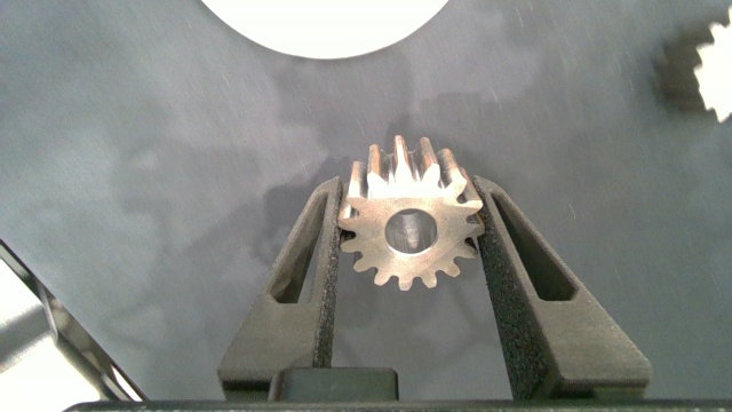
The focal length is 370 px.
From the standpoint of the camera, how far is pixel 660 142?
177 mm

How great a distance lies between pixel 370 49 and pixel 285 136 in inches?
2.21

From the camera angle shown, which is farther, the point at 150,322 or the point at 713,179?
the point at 150,322

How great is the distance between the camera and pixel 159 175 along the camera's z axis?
18.4 centimetres

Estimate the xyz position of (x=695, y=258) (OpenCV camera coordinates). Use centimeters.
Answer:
(17.2, 2.7, 19.5)

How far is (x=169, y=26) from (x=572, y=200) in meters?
0.21

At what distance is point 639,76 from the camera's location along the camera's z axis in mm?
167

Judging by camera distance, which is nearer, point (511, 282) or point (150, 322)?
point (511, 282)

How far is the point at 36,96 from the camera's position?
0.17 m

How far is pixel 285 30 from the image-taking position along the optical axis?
157mm

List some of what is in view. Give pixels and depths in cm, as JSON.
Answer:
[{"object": "planetary gears", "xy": [408, 227], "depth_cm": 11.1}]

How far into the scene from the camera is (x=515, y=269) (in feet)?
0.27

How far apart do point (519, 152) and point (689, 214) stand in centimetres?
9.6

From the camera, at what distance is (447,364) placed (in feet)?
0.71

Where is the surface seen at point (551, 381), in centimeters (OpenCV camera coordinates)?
(3.2, 3.1, 6.5)

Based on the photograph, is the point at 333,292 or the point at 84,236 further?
the point at 84,236

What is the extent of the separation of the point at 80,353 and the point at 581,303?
1.097 ft

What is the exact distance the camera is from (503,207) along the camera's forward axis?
100 millimetres
